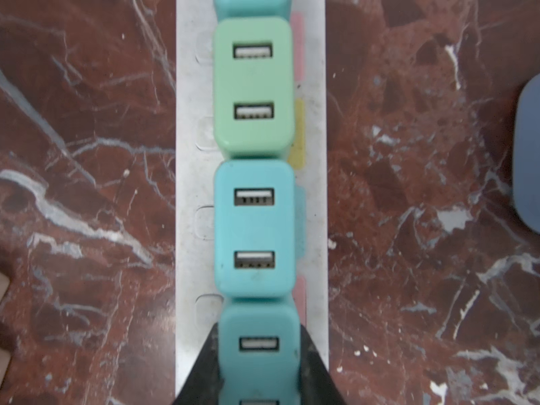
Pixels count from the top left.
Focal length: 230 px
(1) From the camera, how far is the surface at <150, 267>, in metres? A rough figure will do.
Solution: 0.14 metres
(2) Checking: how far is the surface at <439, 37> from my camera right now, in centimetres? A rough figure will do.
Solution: 15 centimetres
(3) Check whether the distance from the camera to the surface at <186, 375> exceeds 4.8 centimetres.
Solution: yes
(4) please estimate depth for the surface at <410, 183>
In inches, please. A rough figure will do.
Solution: 6 inches
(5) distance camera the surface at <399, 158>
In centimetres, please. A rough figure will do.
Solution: 15 centimetres
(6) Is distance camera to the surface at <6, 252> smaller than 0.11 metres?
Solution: no
